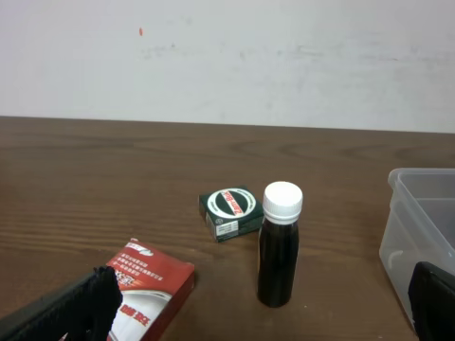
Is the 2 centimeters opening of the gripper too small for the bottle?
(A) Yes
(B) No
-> (A)
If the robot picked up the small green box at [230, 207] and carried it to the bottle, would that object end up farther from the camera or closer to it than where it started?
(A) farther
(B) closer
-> (B)
